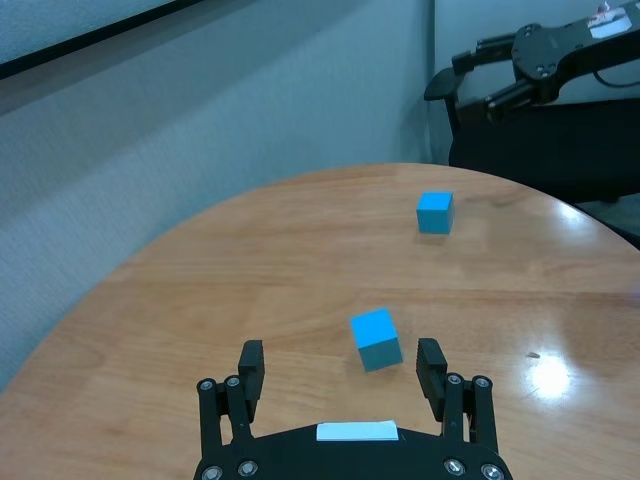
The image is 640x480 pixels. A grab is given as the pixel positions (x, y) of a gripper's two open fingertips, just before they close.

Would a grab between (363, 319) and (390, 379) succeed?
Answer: Yes

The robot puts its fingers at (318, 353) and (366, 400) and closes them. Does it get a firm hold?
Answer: No

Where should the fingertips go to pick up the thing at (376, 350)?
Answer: [[345, 355], [410, 336]]

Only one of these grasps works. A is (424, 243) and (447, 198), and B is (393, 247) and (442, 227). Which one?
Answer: A

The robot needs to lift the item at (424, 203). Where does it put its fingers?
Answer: [[411, 218], [463, 220]]

